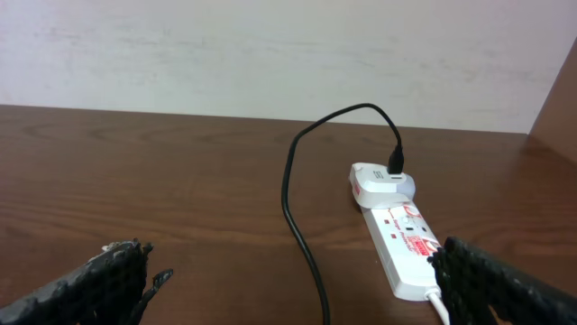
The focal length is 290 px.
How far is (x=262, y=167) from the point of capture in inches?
18.02

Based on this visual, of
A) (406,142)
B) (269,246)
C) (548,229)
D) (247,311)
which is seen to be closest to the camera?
(247,311)

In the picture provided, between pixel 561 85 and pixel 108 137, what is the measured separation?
87.1 centimetres

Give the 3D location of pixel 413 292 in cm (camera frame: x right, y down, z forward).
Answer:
(11.8, 12.2, 26.9)

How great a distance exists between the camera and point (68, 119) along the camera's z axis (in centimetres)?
56.7

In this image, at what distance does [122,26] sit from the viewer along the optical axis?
0.529 metres

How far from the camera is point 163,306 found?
0.843ft

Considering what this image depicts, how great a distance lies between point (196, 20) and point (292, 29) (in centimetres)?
17.6

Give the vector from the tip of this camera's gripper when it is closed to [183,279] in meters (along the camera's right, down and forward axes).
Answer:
(-0.099, 0.079, 0.186)

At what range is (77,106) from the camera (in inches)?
23.81

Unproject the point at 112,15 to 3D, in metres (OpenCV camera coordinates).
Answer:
(-0.311, -0.260, 0.519)

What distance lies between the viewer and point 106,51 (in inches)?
21.67

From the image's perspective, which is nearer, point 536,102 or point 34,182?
point 34,182

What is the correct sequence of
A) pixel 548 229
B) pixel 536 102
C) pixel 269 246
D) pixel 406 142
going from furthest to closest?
pixel 536 102, pixel 406 142, pixel 548 229, pixel 269 246

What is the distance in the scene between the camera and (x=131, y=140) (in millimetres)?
510

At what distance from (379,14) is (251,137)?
1.054ft

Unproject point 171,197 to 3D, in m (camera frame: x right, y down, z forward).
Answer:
(-0.151, 0.048, 0.386)

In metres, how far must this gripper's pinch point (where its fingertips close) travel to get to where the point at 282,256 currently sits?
0.226

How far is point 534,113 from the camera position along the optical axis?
2.071ft

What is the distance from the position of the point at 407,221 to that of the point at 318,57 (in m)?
0.361

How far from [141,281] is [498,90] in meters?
0.732

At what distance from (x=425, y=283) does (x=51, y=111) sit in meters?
0.726

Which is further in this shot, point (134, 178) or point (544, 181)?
point (544, 181)

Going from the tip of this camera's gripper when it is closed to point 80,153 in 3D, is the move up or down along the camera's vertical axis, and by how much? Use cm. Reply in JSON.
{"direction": "up", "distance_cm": 4.8}

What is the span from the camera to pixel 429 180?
1.503 feet

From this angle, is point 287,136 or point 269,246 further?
point 287,136

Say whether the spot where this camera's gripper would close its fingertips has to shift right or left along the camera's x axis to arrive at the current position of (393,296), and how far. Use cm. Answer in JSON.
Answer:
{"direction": "right", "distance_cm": 10.2}
